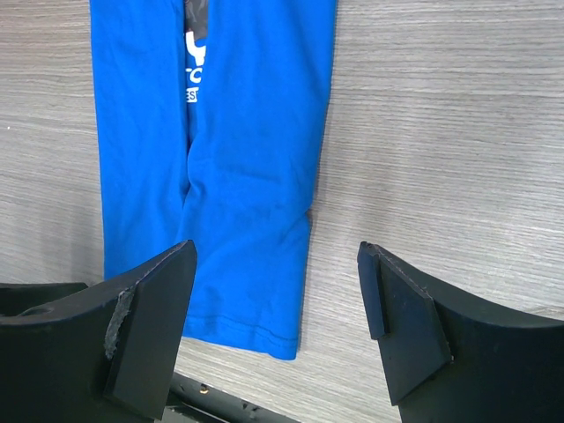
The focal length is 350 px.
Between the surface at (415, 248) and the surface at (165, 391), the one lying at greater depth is the surface at (415, 248).
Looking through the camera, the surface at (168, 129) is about 307 millimeters away.
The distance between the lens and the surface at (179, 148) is 303 millimeters.
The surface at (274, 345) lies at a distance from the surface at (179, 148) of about 188 millimeters.
